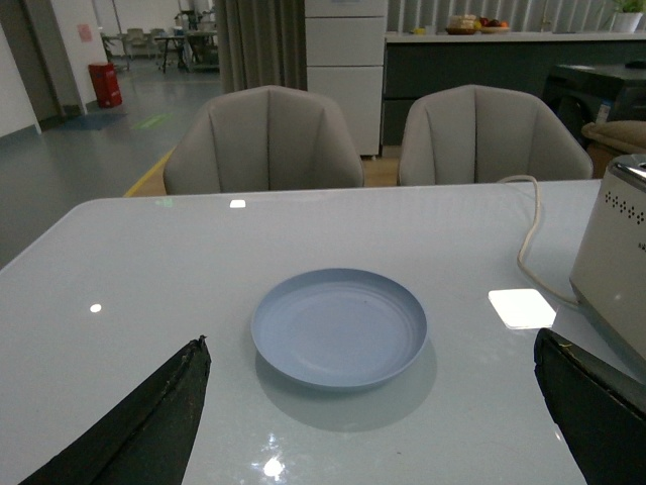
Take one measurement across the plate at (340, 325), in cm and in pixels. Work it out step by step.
True span ≈ 19.3 cm
Opposite edges: (251, 329), (427, 329)
Span in the image = 427 − 251 = 176 px
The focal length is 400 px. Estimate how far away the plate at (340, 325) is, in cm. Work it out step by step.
Distance from the camera = focal length × true span / span in the image = 400 × 19.3 / 176 = 43.9 cm
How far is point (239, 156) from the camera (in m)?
1.01
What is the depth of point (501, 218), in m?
0.72
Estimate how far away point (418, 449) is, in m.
0.35
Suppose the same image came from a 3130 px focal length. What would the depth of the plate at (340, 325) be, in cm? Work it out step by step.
Distance from the camera = focal length × true span / span in the image = 3130 × 19.3 / 176 = 343.2 cm
